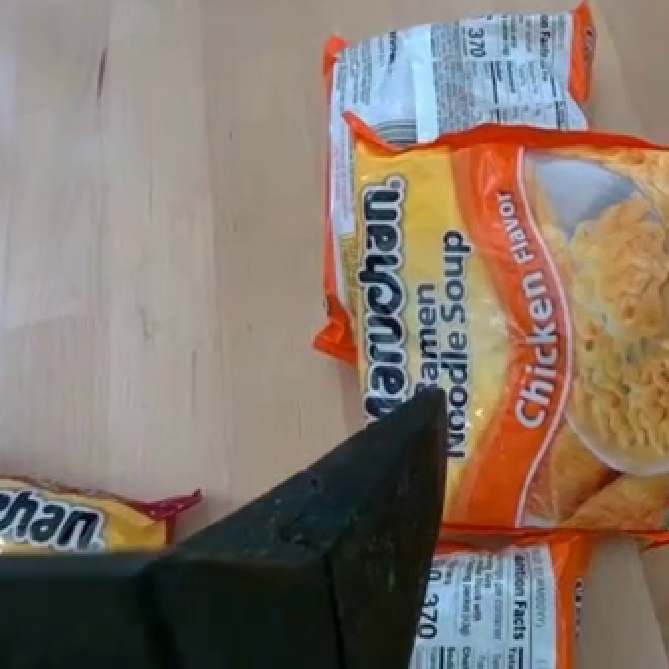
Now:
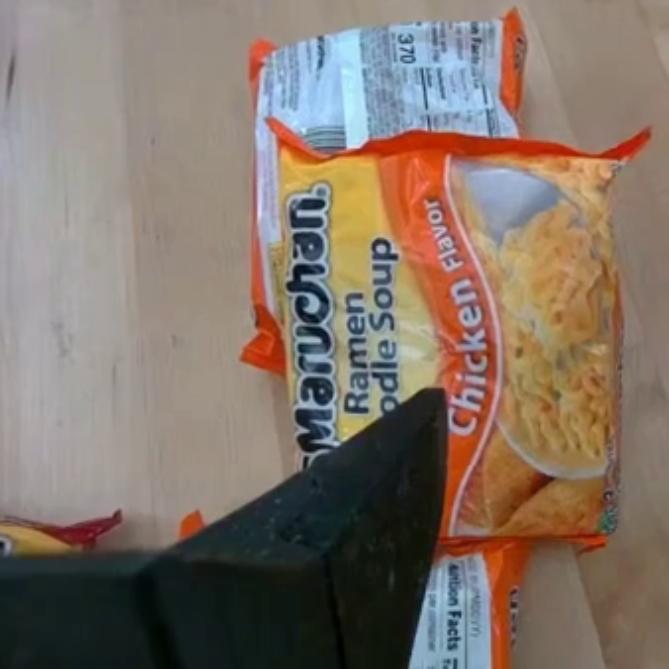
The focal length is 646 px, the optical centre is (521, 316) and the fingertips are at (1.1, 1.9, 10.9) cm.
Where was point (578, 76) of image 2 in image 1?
[648, 67]
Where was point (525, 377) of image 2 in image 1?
[595, 370]
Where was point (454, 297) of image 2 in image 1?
[525, 290]
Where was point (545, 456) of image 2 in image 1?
[613, 450]
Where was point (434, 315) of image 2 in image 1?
[505, 307]
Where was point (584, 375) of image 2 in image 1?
[655, 369]
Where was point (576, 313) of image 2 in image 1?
[648, 308]
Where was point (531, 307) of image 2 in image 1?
[602, 301]
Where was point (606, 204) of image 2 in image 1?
out of view
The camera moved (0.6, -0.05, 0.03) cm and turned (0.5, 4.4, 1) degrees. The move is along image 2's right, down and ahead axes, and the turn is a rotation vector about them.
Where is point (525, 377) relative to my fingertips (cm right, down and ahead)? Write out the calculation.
Match in image 1: (595, 370)
Lens distortion: small
Without the rotation = (595, 370) rotated by (-0.5, -4.4, -1) degrees = (546, 374)
Disparity in x = 546 − 525 = 21 px
Pixels from centre = 546 − 521 = 25 px
Depth = (focal length × move right − pixels from centre × move ahead) ÷ disparity = (646 × 0.6 − 25 × 0.03) ÷ 21 = (387.6 − 0.75) ÷ 21 = 386.85 ÷ 21 = 18.4 cm
Right of the camera = (x − centre x) × depth ÷ focal length = (525 − 521) × 18.4 ÷ 646 = 0.1 cm
Down from the camera = (y − centre y) × depth ÷ focal length = (377 − 316) × 18.4 ÷ 646 = 1.7 cm
Offset = (right, down, depth) − fingertips = (0.1, 1.7, 18.4) − (1.1, 1.9, 10.9) = (-1.0, -0.2, 7.5) cm
Would the fingertips close on that exact spot? no
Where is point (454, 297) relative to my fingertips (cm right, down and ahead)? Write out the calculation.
Match in image 1: (525, 290)
Lens distortion: small
Without the rotation = (525, 290) rotated by (-0.5, -4.4, -1) degrees = (475, 296)
Disparity in x = 475 − 454 = 21 px
Pixels from centre = 475 − 521 = -46 px
Depth = (focal length × move right − pixels from centre × move ahead) ÷ disparity = (646 × 0.6 − (-46) × 0.03) ÷ 21 = (387.6 − (-1.38)) ÷ 21 = 388.98 ÷ 21 = 18.5 cm
Right of the camera = (x − centre x) × depth ÷ focal length = (454 − 521) × 18.5 ÷ 646 = -1.9 cm
Down from the camera = (y − centre y) × depth ÷ focal length = (297 − 316) × 18.5 ÷ 646 = -0.5 cm
Offset = (right, down, depth) − fingertips = (-1.9, -0.5, 18.5) − (1.1, 1.9, 10.9) = (-3.0, -2.4, 7.6) cm
Would the fingertips close on that exact spot? no
